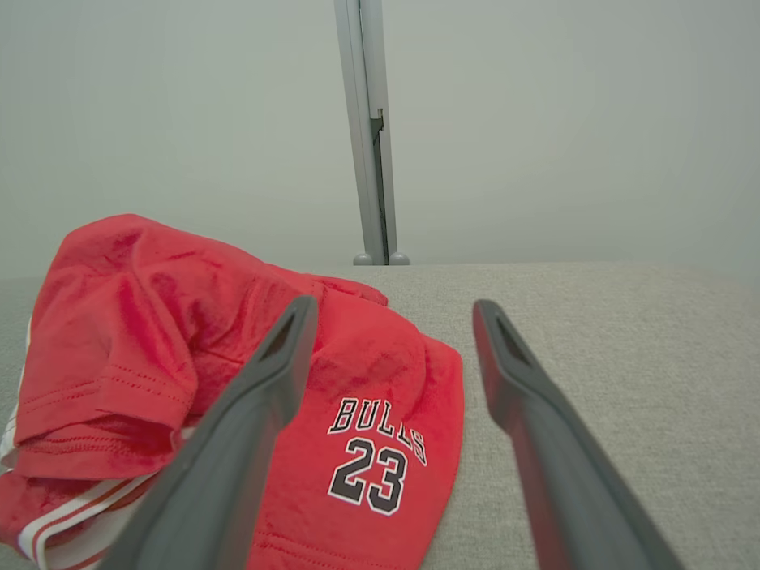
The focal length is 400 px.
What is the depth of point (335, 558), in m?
0.176
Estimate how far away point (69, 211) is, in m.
0.779
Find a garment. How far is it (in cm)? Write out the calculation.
Position in the image: (158, 309)
Endpoints: (21, 379), (452, 484)
Apparent span = √((452 - 21)² + (484 - 379)²) = 444 px
Real span ≈ 22.3 cm
Distance = focal length · real span / apparent span = 400 · 22.3 / 444 = 20.1 cm
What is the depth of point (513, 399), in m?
0.080
